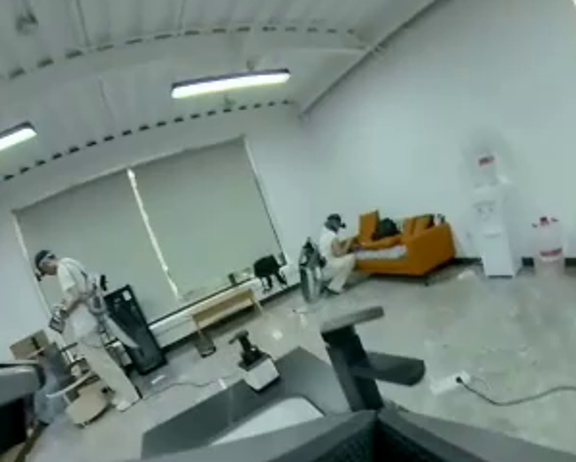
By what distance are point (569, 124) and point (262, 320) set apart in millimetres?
3932

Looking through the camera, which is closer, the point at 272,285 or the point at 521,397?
the point at 521,397

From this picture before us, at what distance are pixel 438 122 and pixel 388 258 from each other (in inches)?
63.64

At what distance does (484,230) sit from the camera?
226.6 cm

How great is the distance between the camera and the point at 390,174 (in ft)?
11.854

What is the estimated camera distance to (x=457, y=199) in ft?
9.133

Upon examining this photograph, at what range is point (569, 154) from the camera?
1.628m

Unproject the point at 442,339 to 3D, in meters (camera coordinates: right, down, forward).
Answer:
(1.040, 0.755, 1.722)

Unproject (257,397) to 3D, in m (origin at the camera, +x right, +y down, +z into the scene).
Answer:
(-0.091, 0.394, 0.651)

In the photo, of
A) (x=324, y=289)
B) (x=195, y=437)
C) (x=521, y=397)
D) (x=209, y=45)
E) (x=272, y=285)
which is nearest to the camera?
(x=195, y=437)

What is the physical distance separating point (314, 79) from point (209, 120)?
169.3 cm

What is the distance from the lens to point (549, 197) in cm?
185.7

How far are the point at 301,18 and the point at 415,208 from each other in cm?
246.7

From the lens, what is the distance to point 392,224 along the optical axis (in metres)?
3.709

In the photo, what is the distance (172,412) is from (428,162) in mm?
3544

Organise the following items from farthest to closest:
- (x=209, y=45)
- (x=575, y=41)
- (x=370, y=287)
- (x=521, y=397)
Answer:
(x=370, y=287) > (x=209, y=45) > (x=575, y=41) > (x=521, y=397)

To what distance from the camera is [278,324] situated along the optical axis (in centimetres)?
342.8

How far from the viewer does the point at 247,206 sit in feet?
15.793

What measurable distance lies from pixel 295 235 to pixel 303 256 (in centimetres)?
112.7

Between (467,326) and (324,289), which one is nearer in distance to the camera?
(467,326)

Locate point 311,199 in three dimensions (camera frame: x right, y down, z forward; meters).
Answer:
(0.386, -0.552, 5.099)

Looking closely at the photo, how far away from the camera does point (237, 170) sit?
4.773 metres

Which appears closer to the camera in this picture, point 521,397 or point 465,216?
point 521,397
